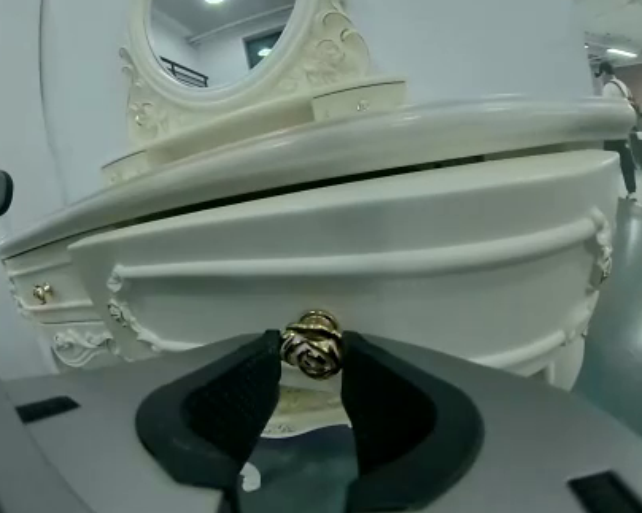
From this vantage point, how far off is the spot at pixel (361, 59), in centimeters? about 38.9cm
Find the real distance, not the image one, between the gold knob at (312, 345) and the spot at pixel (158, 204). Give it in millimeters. about 139mm
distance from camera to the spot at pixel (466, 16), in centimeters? about 34.0cm
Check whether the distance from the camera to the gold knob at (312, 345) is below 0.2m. yes
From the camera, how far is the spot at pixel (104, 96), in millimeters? about 458mm
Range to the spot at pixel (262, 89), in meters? about 0.429m
